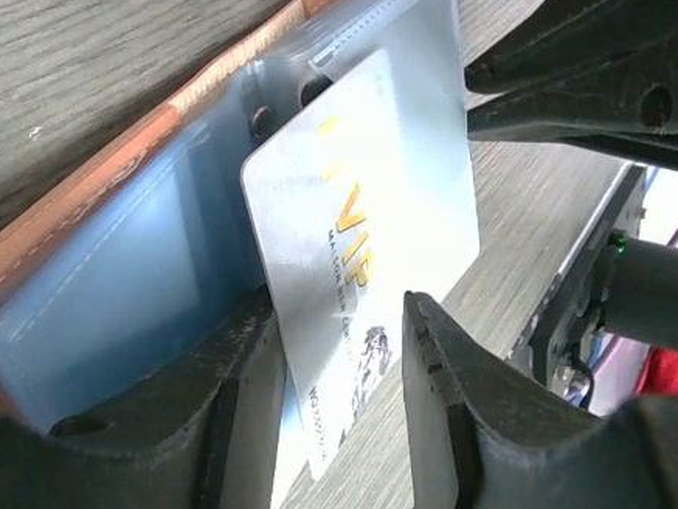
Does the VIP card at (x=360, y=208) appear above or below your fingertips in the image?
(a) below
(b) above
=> (b)
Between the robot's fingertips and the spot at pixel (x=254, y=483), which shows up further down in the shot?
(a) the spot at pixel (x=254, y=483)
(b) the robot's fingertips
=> (a)
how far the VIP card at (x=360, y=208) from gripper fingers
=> 0.8 inches
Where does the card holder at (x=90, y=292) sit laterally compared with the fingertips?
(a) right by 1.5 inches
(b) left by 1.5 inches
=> (b)
